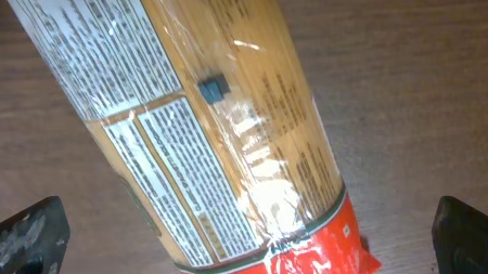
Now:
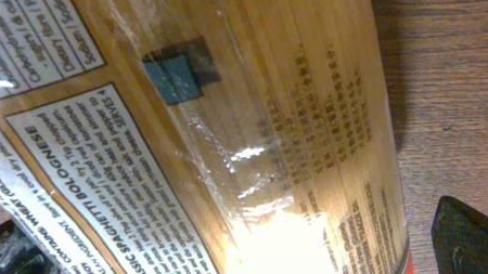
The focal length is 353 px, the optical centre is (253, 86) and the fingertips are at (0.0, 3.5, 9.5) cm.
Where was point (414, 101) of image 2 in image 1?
[337, 102]
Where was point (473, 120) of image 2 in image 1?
[376, 112]
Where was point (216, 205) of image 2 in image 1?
[232, 155]
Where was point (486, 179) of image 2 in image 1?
[394, 150]
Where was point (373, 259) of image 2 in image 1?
[319, 189]
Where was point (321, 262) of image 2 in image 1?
[289, 189]
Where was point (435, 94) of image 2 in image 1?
[349, 97]
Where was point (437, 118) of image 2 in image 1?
[354, 112]
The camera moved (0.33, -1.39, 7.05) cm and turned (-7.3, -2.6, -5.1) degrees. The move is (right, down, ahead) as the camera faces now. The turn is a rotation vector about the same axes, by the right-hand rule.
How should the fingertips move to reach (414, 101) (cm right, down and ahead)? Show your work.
Same point in image 1: (337, 102)
Lens distortion: small
With the camera's turn undone = (337, 102) rotated by (7.3, 2.6, 5.1) degrees = (354, 65)
Disparity in x = 354 − 414 = -60 px
Pixels from centre = 354 − 253 = 101 px
Depth = (focal length × move right − pixels from centre × move ahead) / disparity = (353 × 0.33 − 101 × 7.05) / (-60) = (116.49 − 712.05) / (-60) = -595.56 / (-60) = 9.9 cm
Right of the camera = (x − centre x) × depth / focal length = (414 − 253) × 9.9 / 353 = 4.5 cm
Down from the camera = (y − centre y) × depth / focal length = (101 − 86) × 9.9 / 353 = 0.4 cm
From the fingertips = (right, down, depth) − fingertips = (4.5, 0.4, 9.9) − (0.0, 3.5, 9.5) = (4.5, -3.1, 0.4) cm
Between the fingers? no
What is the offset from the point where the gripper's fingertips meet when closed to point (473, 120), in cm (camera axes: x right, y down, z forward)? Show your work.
Same point in image 1: (376, 112)
Lens distortion: small
With the camera's turn undone = (376, 112) rotated by (7.3, 2.6, 5.1) degrees = (393, 79)
Disparity in x = 393 − 473 = -80 px
Pixels from centre = 393 − 253 = 140 px
Depth = (focal length × move right − pixels from centre × move ahead) / disparity = (353 × 0.33 − 140 × 7.05) / (-80) = (116.49 − 987) / (-80) = -870.51 / (-80) = 10.9 cm
Right of the camera = (x − centre x) × depth / focal length = (473 − 253) × 10.9 / 353 = 6.8 cm
Down from the camera = (y − centre y) × depth / focal length = (120 − 86) × 10.9 / 353 = 1.0 cm
From the fingertips = (right, down, depth) − fingertips = (6.8, 1.0, 10.9) − (0.0, 3.5, 9.5) = (6.8, -2.5, 1.4) cm
Between the fingers? no
